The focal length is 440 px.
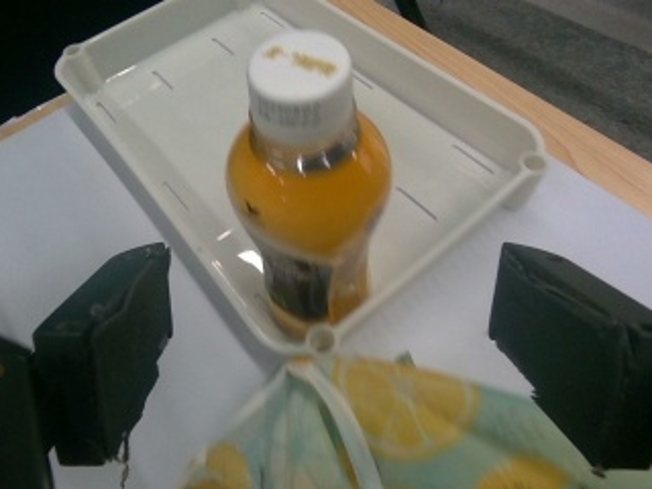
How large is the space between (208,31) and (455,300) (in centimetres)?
32.7

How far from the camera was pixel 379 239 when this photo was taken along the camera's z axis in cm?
28.6

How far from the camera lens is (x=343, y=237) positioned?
16.5cm

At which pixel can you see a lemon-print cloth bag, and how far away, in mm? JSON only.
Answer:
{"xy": [392, 428], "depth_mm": 166}

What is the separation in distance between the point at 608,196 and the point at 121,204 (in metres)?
0.330

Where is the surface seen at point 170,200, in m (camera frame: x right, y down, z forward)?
(-0.111, -0.031, 0.308)

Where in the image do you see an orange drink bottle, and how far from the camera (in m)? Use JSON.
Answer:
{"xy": [310, 184], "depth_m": 0.152}

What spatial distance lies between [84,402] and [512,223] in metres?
0.279

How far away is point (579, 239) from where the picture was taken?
0.285 m

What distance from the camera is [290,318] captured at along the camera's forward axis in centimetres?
23.3

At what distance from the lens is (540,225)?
0.954ft

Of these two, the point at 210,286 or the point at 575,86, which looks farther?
the point at 575,86

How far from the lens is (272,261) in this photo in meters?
0.190

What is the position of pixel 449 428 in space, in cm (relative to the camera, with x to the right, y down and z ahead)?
(4.5, 6.7, 16.5)

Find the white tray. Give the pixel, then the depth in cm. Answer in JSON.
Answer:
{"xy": [168, 92], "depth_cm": 36.6}

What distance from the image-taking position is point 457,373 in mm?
246

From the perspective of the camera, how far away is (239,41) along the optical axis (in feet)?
1.295

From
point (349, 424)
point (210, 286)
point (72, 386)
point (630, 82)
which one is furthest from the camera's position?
point (630, 82)

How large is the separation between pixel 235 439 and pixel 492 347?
149 millimetres

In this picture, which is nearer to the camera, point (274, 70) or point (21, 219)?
point (274, 70)
